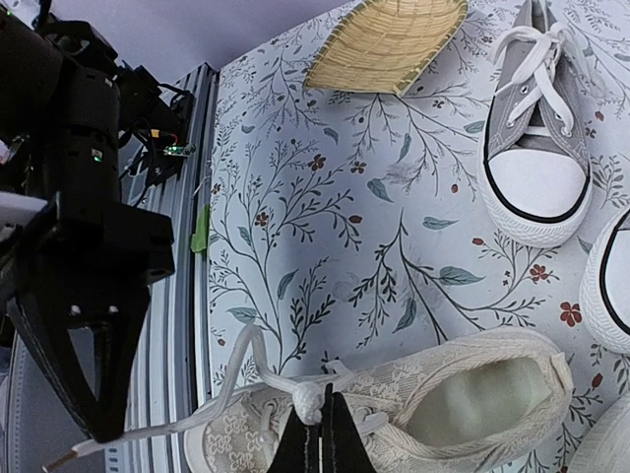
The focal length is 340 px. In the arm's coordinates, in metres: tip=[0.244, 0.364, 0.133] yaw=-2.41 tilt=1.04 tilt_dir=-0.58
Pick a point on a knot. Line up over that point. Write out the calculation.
Knot: at (307, 393)
Where the gripper would land: (371, 408)
Gap right in the image ≈ 0.001 m
Gap up in the image ≈ 0.004 m
Image right, in the arm's axes = (cos(yaw), sin(yaw)) = (cos(-2.41), sin(-2.41)) = (-0.744, -0.668)
Image up, in the arm's axes = (-sin(yaw), cos(yaw)) = (0.668, -0.744)
Move = gap right * image right + gap up * image up = 0.001 * (-0.744, -0.668) + 0.004 * (0.668, -0.744) = (0.002, -0.004) m
Goal = tip + move = (0.244, 0.364) + (0.002, -0.004) = (0.246, 0.360) m
Distance to move = sqrt(0.002^2 + (-0.004)^2) = 0.004 m
Lined up to begin with (within 0.02 m)? 0.004 < 0.02, so yes
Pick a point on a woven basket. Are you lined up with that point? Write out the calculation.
Woven basket: at (386, 41)
Where the gripper would land: (371, 408)
Gap right in the image ≈ 0.050 m
Gap up in the image ≈ 0.391 m
Image right, in the arm's axes = (cos(yaw), sin(yaw)) = (cos(-2.41), sin(-2.41)) = (-0.744, -0.668)
Image up, in the arm's axes = (-sin(yaw), cos(yaw)) = (0.668, -0.744)
Move = gap right * image right + gap up * image up = 0.050 * (-0.744, -0.668) + 0.391 * (0.668, -0.744) = (0.224, -0.324) m
Goal = tip + move = (0.244, 0.364) + (0.224, -0.324) = (0.468, 0.040) m
Distance to move = sqrt(0.224^2 + (-0.324)^2) = 0.394 m
Lined up (within 0.02 m)? 0.394 >= 0.02, so no
